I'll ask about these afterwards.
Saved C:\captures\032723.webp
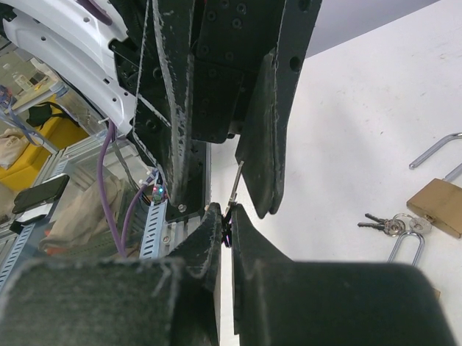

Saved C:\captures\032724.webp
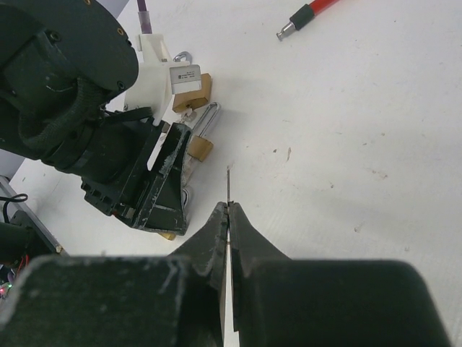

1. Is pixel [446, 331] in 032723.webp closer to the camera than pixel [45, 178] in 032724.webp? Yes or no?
Yes
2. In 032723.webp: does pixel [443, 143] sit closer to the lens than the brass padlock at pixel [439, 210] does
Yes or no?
No
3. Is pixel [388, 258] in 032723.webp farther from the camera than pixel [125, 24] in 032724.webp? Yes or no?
No
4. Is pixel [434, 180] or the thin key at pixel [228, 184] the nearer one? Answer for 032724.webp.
pixel [434, 180]
